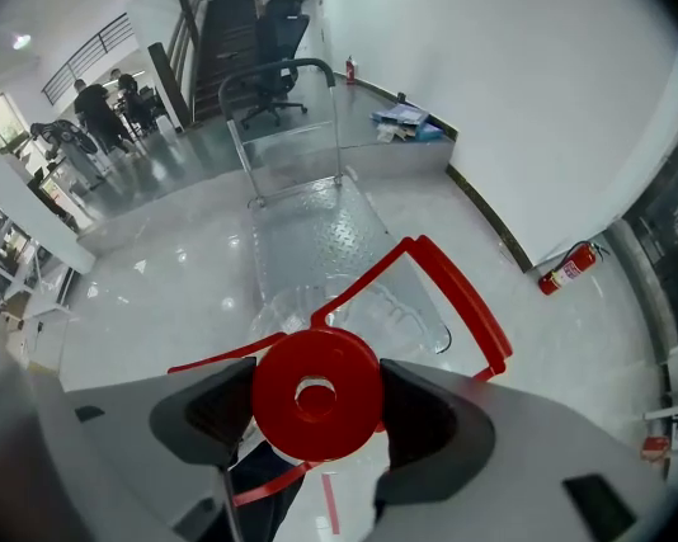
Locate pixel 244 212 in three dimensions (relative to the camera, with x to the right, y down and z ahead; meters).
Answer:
(-0.665, -0.416, 1.227)

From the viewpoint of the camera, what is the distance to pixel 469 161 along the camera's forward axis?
1180 millimetres

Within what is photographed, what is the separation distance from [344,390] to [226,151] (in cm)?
175.7

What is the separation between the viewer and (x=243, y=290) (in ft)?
3.094

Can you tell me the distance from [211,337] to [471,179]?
1.962 meters

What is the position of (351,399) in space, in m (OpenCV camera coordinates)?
(0.006, 0.055, 0.074)

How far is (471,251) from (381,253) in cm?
66.1

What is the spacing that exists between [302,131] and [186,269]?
106.3cm

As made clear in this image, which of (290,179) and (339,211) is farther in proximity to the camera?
(290,179)

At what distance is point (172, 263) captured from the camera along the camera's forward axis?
1026 mm

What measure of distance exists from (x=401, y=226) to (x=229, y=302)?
1.083m

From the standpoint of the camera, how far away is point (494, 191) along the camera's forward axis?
1060 mm

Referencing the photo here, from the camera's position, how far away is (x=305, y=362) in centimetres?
7.7

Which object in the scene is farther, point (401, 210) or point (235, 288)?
point (401, 210)

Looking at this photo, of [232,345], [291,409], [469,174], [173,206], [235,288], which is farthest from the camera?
[469,174]

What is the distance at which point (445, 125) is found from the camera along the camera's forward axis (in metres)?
1.244

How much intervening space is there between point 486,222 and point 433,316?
0.988 metres

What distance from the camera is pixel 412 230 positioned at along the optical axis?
3.692 ft

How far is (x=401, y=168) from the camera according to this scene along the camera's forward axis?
4.396 ft

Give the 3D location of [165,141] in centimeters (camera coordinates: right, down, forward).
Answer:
(-226.8, -174.1, 166.2)

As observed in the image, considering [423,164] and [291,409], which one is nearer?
[291,409]

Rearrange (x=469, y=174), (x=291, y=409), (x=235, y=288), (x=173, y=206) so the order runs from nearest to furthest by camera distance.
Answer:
1. (x=291, y=409)
2. (x=235, y=288)
3. (x=173, y=206)
4. (x=469, y=174)

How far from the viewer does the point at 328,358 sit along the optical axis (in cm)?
7.8
